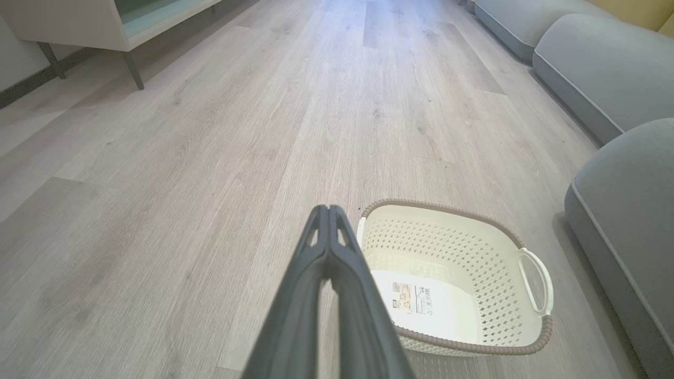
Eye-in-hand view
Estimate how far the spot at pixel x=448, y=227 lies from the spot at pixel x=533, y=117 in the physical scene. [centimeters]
approximately 99.7 cm
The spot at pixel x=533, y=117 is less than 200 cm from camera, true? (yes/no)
yes
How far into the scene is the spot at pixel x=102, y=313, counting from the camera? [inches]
approximately 17.6 in
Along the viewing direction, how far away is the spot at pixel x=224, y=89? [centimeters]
approximately 99.0 cm
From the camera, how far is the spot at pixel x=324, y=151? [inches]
approximately 31.9 in
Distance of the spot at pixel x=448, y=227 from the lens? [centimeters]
approximately 51.8 cm
